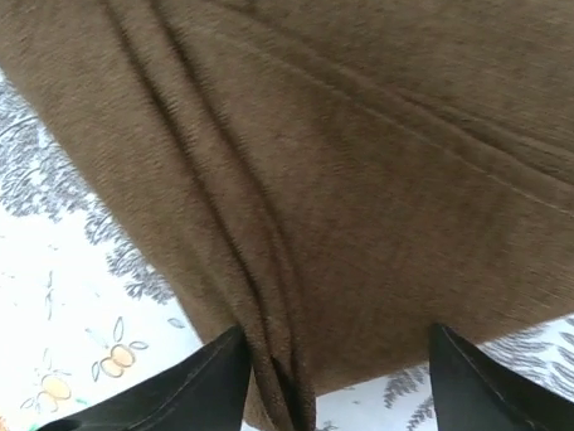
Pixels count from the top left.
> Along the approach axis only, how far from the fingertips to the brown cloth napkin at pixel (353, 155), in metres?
Still 0.035 m.
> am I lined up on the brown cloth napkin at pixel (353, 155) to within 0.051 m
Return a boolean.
true
